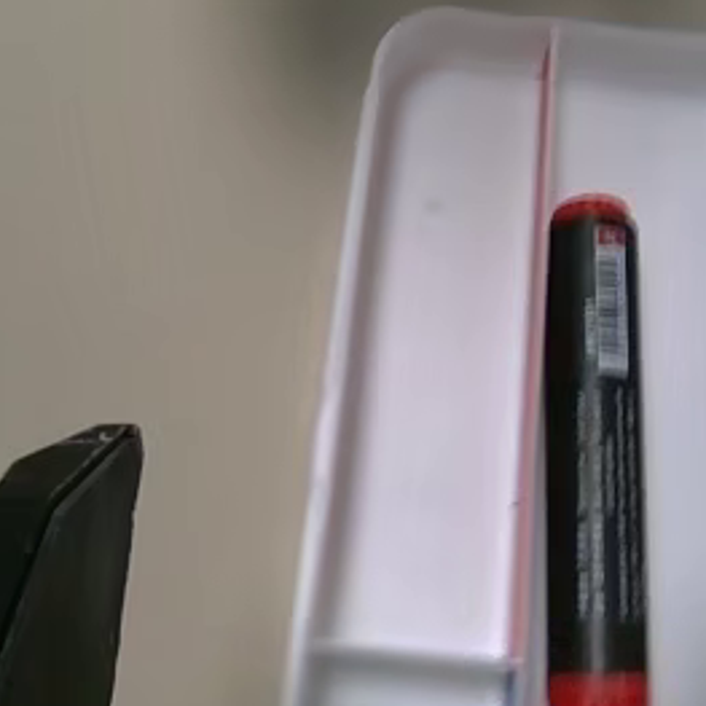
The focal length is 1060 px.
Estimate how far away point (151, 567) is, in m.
0.197
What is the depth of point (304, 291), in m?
0.218
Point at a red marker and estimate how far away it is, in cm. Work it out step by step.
Location: (597, 497)
Opposite edges: (549, 538), (646, 537)
Span in pixels = sqrt((646 - 549)^2 + (538 - 537)^2) = 97 px
Real span: about 1.7 cm
Depth = focal length * real span / span in pixels = 1060 * 1.7 / 97 = 18.6 cm
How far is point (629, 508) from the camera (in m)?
0.191
